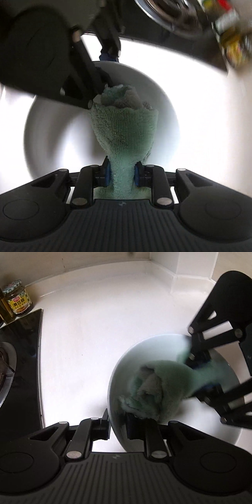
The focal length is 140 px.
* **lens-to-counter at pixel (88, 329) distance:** 0.24 meters.
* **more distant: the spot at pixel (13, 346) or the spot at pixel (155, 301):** The spot at pixel (155, 301).
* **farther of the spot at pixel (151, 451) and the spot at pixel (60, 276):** The spot at pixel (60, 276).
